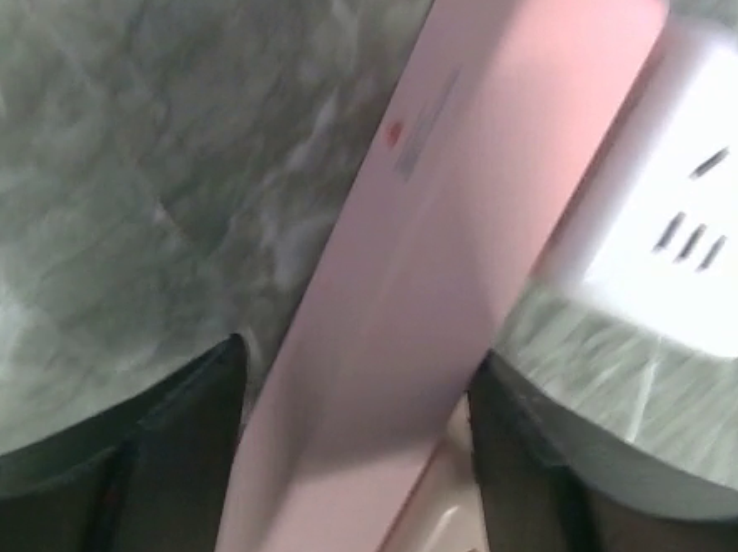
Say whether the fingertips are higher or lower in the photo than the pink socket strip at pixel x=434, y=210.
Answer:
lower
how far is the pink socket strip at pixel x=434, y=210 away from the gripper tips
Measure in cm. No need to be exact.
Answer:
5
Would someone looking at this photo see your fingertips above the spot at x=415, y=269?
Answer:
no
